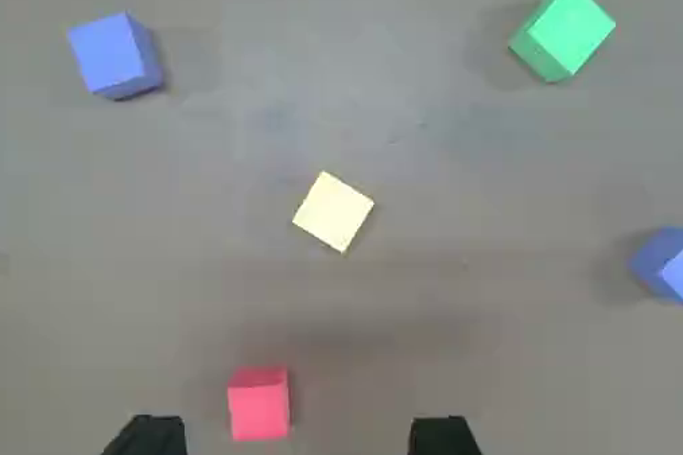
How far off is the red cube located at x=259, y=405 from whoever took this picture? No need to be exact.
Somewhere near 56 cm.
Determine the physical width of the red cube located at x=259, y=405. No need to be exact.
7 cm, roughly.
